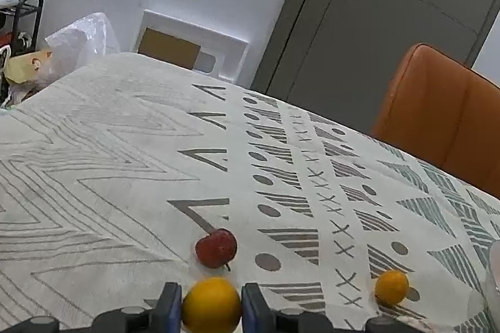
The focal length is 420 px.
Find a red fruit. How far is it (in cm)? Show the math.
Position in the image: (216, 248)
Endpoints: (199, 260), (235, 238)
Size in pixels = √((235 − 199)² + (260 − 238)²) = 42 px
Physical size ≈ 2.5 cm
Depth = focal length × physical size ÷ size in pixels = 420 × 2.5 ÷ 42 = 25.0 cm
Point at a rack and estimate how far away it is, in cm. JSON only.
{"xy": [33, 1], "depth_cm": 155.7}
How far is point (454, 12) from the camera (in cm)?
143.5
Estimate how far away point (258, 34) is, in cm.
160.7
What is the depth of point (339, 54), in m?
1.612
